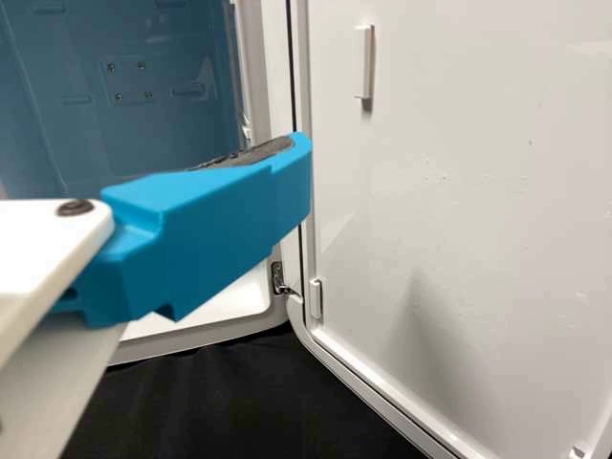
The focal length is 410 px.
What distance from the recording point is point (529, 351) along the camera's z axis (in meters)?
0.195

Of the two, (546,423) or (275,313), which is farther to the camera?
(275,313)

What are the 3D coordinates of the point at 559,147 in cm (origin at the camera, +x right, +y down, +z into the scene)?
(9.6, -3.1, 15.7)

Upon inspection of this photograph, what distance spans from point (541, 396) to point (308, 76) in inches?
8.26

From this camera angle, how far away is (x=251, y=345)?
1.251ft

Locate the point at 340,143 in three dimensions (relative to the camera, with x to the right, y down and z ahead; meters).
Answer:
(0.023, -0.052, 0.249)

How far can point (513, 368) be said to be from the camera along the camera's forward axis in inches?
8.08

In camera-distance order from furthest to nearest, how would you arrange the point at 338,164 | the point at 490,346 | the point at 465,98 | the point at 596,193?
1. the point at 338,164
2. the point at 490,346
3. the point at 465,98
4. the point at 596,193

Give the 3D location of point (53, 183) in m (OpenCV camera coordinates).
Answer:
(-0.280, -0.053, 0.472)

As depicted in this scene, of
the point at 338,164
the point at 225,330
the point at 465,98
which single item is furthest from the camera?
the point at 225,330

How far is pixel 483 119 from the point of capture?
176 mm

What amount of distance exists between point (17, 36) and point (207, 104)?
0.610 ft

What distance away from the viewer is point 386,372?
28.9cm

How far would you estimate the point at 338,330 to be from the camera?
32.1 centimetres

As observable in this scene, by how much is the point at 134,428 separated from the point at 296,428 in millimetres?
123

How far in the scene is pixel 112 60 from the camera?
1.428 feet

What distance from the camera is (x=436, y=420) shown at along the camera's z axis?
0.865ft

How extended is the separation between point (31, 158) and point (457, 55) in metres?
0.441

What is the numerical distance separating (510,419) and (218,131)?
411 mm

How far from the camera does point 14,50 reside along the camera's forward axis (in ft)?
1.336

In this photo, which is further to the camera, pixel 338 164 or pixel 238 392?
pixel 238 392

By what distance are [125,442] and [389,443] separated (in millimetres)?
190

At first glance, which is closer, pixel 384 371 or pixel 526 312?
pixel 526 312
